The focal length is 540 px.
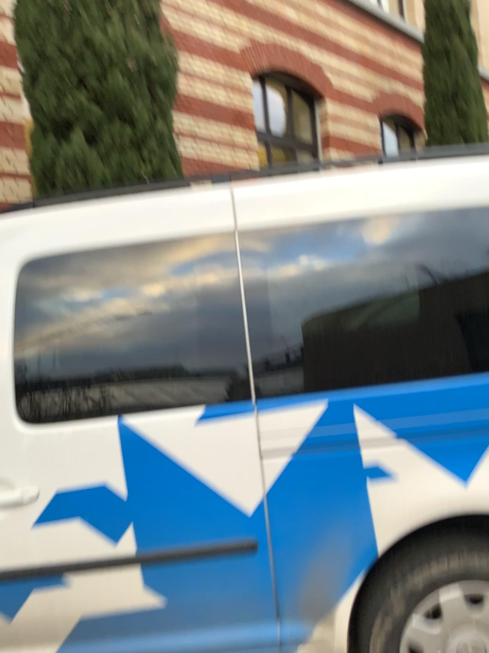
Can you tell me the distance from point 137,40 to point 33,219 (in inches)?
107

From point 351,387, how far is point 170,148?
309 centimetres

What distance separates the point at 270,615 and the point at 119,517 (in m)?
0.53

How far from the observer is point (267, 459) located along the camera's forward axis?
1.56 m

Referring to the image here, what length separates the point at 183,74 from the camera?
14.1 feet

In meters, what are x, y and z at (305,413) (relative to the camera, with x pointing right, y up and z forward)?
(0.18, -0.27, 1.57)

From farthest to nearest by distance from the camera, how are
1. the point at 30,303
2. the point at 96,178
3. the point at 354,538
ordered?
1. the point at 96,178
2. the point at 30,303
3. the point at 354,538

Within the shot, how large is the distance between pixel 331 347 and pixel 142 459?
644 mm

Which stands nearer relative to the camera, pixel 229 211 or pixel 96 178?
pixel 229 211

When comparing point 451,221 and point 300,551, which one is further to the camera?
point 451,221

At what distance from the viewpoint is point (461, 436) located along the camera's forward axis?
155 cm

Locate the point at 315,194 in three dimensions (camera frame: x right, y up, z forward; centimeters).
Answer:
(24, 42, 179)

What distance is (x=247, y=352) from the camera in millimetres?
1612

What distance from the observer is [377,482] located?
1553 millimetres

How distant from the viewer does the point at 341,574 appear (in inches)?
61.0

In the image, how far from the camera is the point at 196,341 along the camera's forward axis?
63.7 inches

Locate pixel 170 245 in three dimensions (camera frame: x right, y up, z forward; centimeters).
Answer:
(-23, 24, 173)

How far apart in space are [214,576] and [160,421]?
1.57 ft

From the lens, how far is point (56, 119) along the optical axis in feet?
12.8

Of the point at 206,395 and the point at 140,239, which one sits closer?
the point at 206,395

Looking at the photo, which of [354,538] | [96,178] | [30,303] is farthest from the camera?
[96,178]

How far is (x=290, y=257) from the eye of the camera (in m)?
1.69

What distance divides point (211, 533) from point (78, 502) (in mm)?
398
